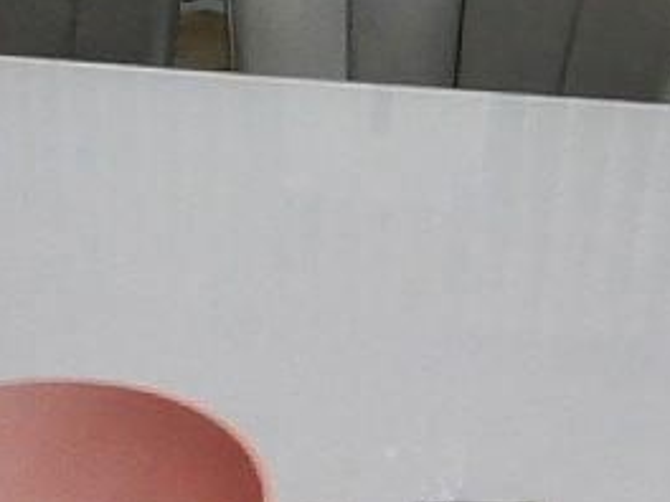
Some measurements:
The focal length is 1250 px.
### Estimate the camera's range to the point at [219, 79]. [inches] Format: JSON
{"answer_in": 36}

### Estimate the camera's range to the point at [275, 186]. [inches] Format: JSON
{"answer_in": 28}

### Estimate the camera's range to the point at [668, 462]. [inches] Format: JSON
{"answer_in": 19}

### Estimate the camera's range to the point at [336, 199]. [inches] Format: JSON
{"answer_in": 28}

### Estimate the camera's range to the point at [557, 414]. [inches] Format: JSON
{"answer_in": 20}

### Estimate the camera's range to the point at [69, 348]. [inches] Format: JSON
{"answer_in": 21}

